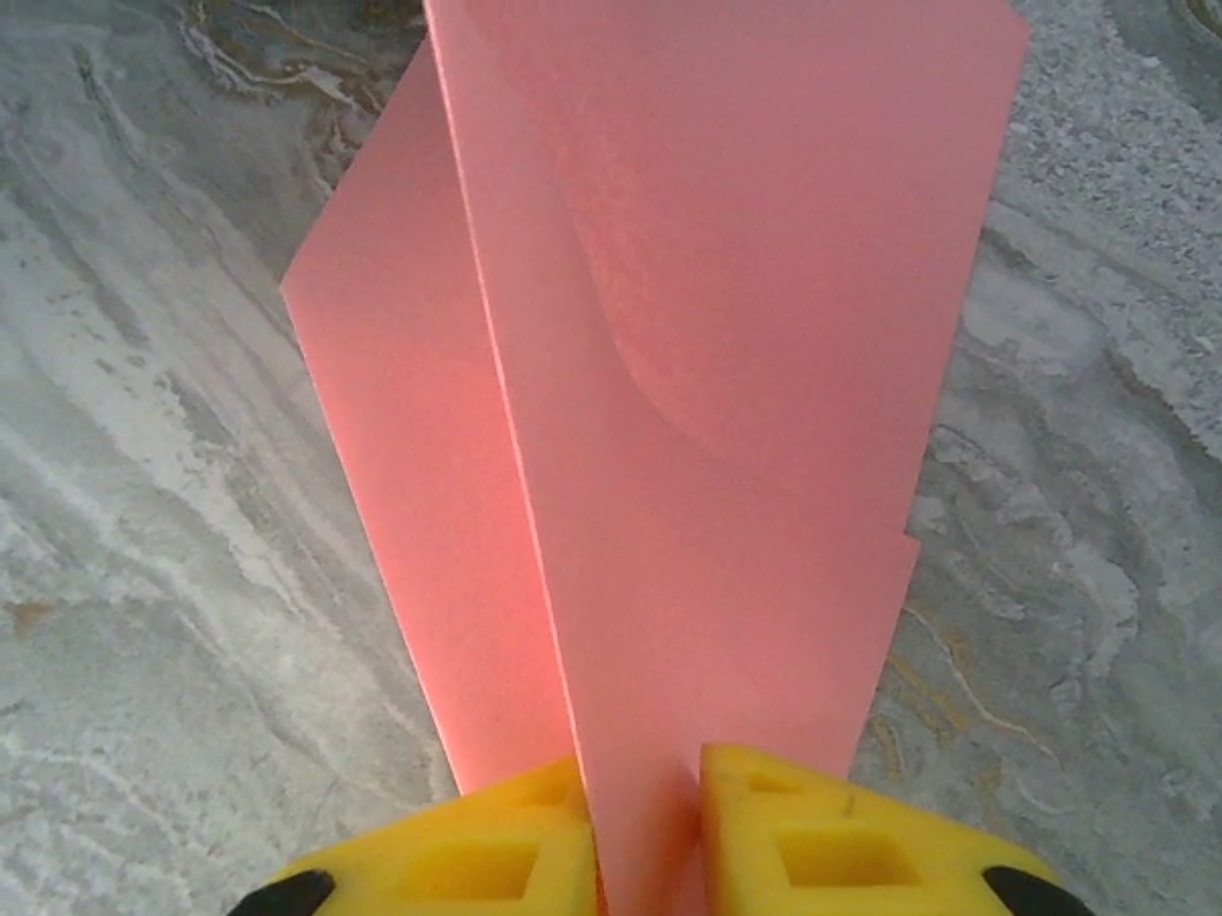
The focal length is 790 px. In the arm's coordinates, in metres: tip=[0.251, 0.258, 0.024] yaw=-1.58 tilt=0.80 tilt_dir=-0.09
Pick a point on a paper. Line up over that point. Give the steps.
Paper: at (710, 408)
Where the gripper would land: (660, 786)
Gap right in the image ≈ 0.009 m
Gap up in the image ≈ 0.052 m
Image right, in the arm's axes = (cos(yaw), sin(yaw)) = (cos(-1.58), sin(-1.58)) = (-0.009, -1.000)
Image up, in the arm's axes = (-sin(yaw), cos(yaw)) = (1.000, -0.009)
Move = gap right * image right + gap up * image up = 0.009 * (-0.009, -1.000) + 0.052 * (1.000, -0.009) = (0.052, -0.009) m
Goal = tip + move = (0.251, 0.258) + (0.052, -0.009) = (0.303, 0.249) m
Length of the move = sqrt(0.052^2 + (-0.009)^2) = 0.053 m
Already lined up (within 0.02 m)? 0.053 >= 0.02, so no
